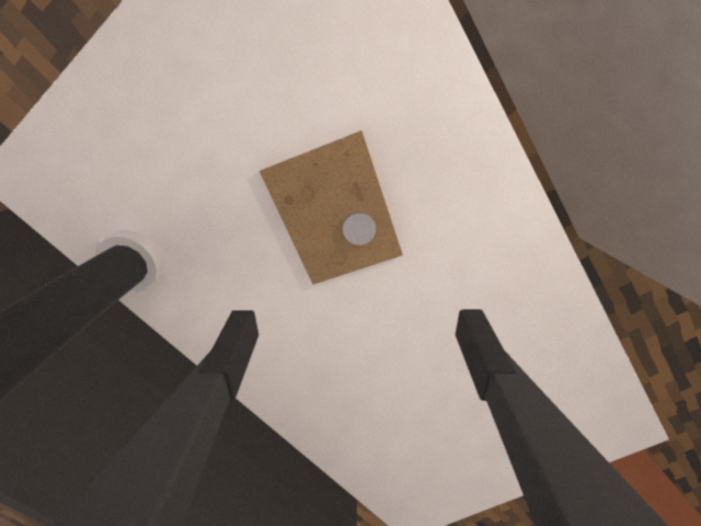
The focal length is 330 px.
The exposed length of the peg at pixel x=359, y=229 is 0.9 centimetres.
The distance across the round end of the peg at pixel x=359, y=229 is 4.4 centimetres.
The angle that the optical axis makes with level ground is 65°.
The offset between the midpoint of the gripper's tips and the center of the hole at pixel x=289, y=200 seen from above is 9.1 centimetres.
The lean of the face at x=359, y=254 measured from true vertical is 90°.
